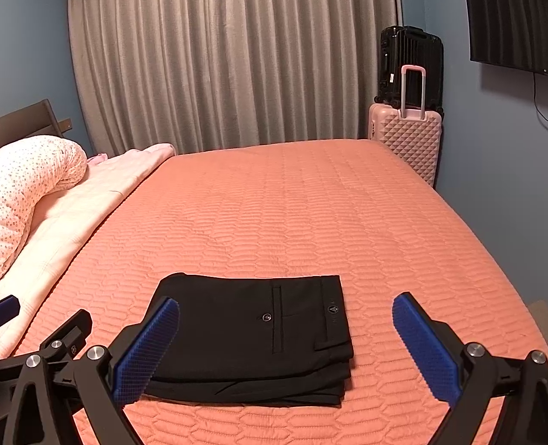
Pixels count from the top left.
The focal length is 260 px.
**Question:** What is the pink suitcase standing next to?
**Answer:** The pink suitcase is standing next to the bed, by the blue wall.

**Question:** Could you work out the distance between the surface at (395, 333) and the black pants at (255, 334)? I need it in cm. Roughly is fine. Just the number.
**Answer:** 23

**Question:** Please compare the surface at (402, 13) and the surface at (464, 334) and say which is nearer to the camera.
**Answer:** surface at (464, 334)

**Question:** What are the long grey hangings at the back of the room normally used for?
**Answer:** They are curtains, used to block light and give privacy at a window.

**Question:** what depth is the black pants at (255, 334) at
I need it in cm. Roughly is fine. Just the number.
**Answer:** 38

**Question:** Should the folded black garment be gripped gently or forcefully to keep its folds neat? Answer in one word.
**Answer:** Gently

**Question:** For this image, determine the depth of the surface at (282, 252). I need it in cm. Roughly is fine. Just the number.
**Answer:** 59

